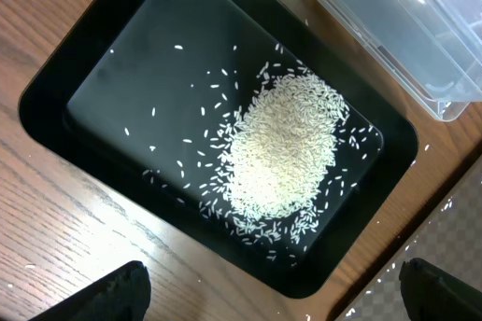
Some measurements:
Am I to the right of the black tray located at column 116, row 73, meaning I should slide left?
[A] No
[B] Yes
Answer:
B
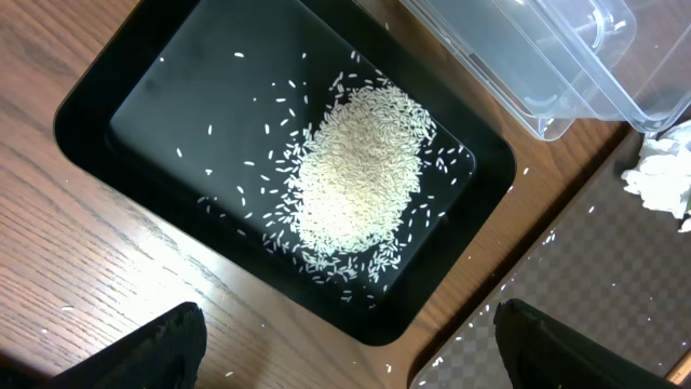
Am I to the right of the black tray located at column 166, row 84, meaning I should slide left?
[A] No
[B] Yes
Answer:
B
